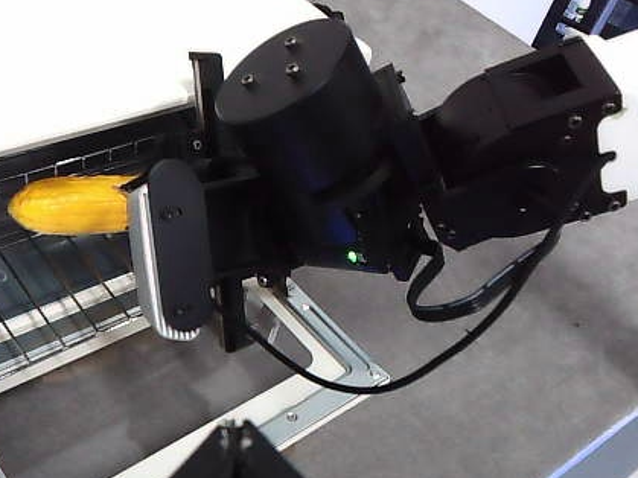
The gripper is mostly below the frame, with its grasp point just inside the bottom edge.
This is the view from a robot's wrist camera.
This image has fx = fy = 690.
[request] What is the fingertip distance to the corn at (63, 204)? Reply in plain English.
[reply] The distance from the fingertips to the corn at (63, 204) is 25.0 cm.
